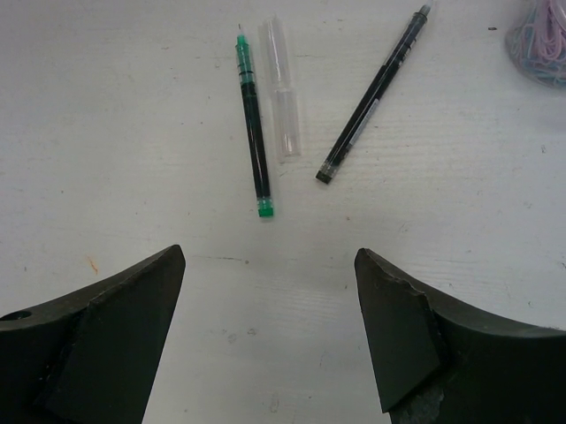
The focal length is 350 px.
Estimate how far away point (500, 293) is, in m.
0.20
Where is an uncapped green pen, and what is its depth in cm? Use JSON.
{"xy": [254, 124], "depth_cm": 21.9}
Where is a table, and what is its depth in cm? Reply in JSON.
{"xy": [270, 255], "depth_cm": 23.0}
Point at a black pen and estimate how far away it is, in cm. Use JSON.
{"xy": [371, 97], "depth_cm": 20.5}
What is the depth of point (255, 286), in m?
0.23
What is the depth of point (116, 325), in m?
0.09
